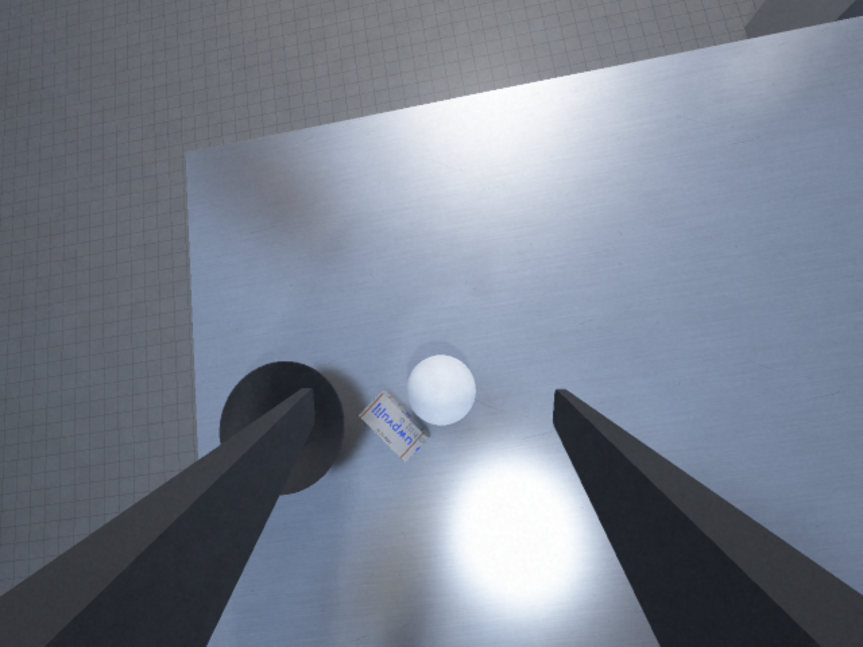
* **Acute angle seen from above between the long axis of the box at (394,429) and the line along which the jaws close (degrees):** 43
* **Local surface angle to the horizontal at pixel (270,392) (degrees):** 46
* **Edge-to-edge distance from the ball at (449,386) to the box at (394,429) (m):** 0.01
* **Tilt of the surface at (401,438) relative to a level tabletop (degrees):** 0
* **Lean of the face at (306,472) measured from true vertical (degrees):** 39
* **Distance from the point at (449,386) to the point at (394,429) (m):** 0.08
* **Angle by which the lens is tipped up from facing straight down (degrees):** 11
